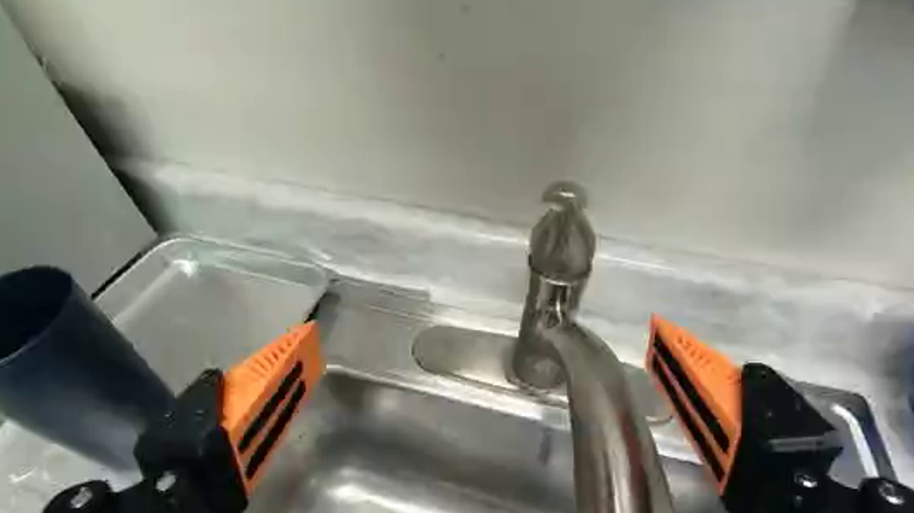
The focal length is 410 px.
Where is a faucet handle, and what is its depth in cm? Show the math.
Location: (562, 237)
Edge pixels: (535, 229), (593, 234)
Apparent size = √((593 - 535)² + (234 - 229)²) = 58 px
Physical size ≈ 4.0 cm
Distance = focal length × physical size / apparent size = 410 × 4.0 / 58 = 28.3 cm
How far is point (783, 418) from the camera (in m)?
0.112
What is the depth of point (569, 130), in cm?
35.4
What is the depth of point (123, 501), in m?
0.104
